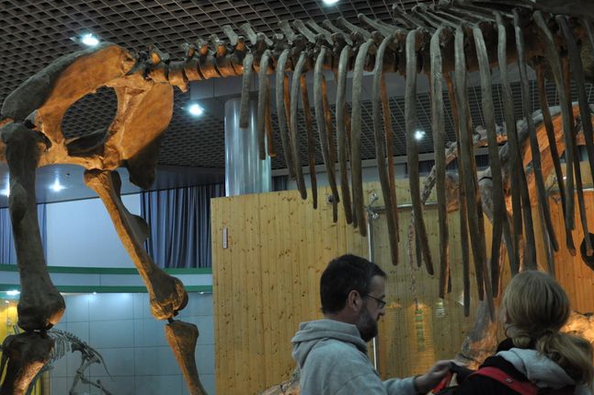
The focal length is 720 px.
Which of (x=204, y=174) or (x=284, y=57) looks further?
(x=204, y=174)

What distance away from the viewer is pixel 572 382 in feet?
5.29

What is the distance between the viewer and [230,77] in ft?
31.2

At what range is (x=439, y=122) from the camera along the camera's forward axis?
348 cm

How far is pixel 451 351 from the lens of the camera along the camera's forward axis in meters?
7.75

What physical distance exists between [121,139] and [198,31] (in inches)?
148

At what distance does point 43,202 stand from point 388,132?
15.8 m

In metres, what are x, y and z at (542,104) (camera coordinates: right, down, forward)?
(1.21, -0.46, 3.52)

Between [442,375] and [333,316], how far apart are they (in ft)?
1.16

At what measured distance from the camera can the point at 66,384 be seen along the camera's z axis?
1353 centimetres

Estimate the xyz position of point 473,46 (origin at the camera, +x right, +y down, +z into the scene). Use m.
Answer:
(0.92, -0.79, 3.78)

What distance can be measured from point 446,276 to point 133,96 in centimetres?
250

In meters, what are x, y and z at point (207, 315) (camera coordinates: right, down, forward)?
(-1.76, 2.33, 14.34)

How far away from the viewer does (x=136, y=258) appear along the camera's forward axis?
15.2 feet

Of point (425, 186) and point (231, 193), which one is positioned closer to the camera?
point (425, 186)

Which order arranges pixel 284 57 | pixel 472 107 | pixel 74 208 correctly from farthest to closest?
1. pixel 74 208
2. pixel 472 107
3. pixel 284 57

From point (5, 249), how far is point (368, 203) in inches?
570

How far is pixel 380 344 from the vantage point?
312 inches

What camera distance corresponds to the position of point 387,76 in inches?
361

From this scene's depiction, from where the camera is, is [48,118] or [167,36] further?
[167,36]

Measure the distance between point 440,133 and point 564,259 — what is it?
4.81 m

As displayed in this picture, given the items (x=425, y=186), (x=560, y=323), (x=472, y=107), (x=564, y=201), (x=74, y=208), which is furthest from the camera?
(x=74, y=208)

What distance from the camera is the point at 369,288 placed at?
2.07 meters
